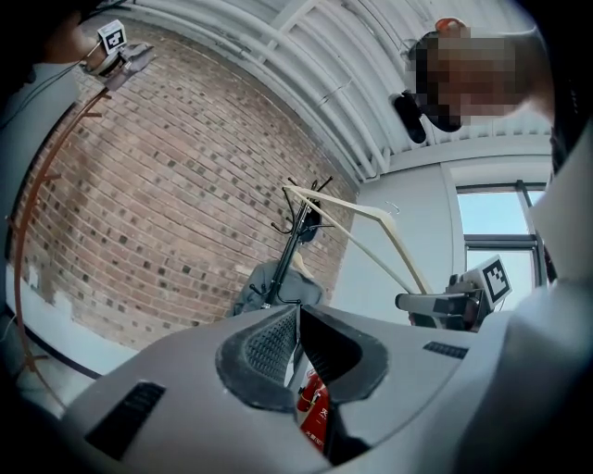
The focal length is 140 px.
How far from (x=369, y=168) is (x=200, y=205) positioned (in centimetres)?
162.2

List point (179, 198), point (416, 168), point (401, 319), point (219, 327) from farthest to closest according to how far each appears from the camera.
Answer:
point (416, 168) > point (401, 319) > point (179, 198) > point (219, 327)

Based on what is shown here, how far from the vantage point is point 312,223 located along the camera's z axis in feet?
3.11

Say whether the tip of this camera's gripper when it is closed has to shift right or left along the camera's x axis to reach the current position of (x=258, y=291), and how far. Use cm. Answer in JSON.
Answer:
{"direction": "left", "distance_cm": 17.8}

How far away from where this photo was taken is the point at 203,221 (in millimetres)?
691

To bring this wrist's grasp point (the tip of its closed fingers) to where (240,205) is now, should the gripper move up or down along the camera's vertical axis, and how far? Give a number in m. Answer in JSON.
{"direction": "up", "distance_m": 0.245}

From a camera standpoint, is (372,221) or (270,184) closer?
(270,184)

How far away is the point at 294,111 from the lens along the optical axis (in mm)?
1087

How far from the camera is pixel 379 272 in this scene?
1225 millimetres

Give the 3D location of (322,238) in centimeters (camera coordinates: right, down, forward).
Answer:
(24.0, 1.7, 130.3)

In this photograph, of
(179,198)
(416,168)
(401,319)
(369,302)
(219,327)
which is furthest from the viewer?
(416,168)

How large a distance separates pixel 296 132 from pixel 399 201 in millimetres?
1309

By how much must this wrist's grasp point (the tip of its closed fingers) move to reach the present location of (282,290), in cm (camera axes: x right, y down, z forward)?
(-8.6, 22.3, 57.8)

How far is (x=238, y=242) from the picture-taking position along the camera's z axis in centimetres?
82.0

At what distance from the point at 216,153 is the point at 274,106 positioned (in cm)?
73.0

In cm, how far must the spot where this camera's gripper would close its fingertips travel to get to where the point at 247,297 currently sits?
75.2

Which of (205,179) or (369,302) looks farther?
(369,302)

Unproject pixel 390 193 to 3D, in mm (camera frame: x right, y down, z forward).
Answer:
(1117, -524, 1460)

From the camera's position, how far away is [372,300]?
1.16 m

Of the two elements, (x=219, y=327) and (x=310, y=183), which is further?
(x=310, y=183)

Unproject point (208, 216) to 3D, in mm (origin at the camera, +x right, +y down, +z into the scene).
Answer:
(-498, -115, 709)

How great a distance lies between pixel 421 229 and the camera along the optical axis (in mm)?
1092

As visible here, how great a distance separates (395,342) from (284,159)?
1.20m

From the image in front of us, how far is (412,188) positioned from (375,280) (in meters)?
1.12

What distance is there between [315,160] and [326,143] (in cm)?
35.3

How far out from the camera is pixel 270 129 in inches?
36.84

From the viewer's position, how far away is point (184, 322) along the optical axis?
0.60 meters
